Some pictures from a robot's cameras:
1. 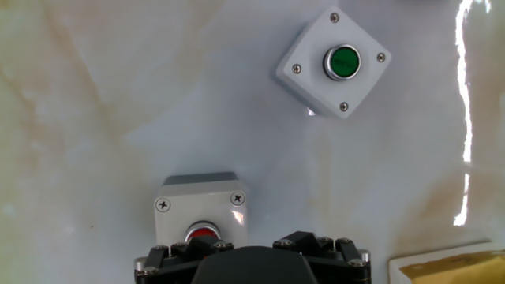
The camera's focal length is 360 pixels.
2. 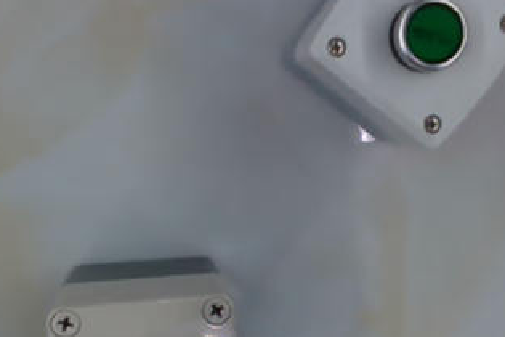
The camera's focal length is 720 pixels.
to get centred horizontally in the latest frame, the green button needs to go left.
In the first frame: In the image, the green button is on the right.
